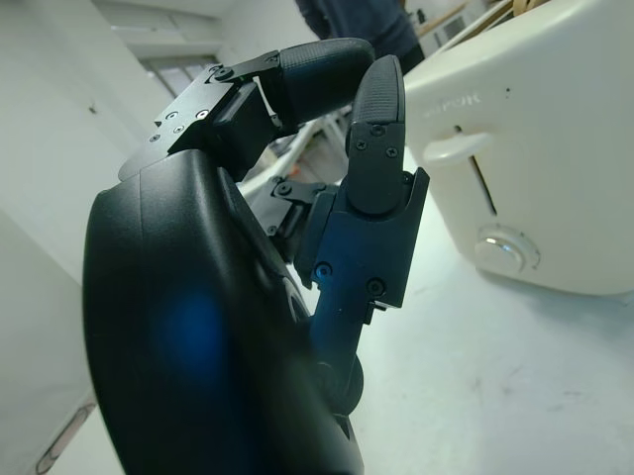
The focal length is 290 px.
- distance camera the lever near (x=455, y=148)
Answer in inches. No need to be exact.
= 6
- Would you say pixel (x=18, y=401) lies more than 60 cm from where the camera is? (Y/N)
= Y
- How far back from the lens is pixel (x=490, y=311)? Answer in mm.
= 226
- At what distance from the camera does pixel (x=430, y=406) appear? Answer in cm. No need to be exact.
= 20
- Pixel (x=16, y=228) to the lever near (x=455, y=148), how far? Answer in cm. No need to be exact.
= 195
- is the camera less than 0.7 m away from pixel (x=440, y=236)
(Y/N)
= Y
